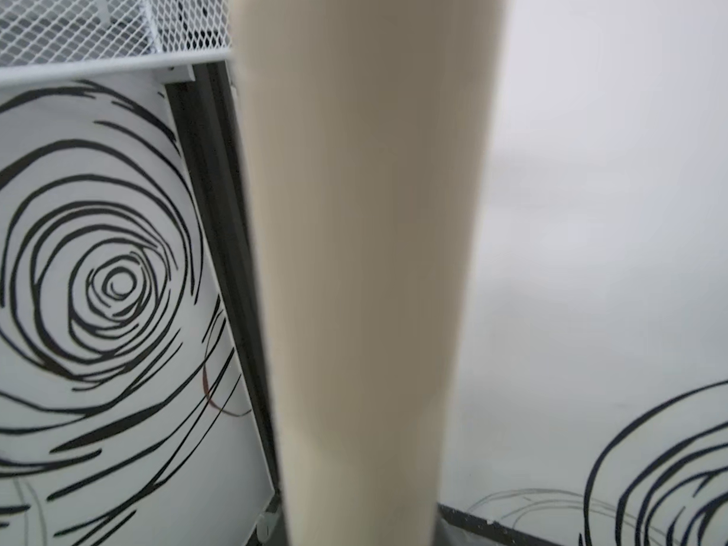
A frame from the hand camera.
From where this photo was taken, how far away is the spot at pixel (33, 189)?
Around 18.9 cm.
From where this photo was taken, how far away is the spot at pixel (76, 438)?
Around 22.5 cm.
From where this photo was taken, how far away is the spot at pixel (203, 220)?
Around 28.8 cm.
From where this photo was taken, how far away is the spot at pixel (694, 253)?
Around 22.6 cm.
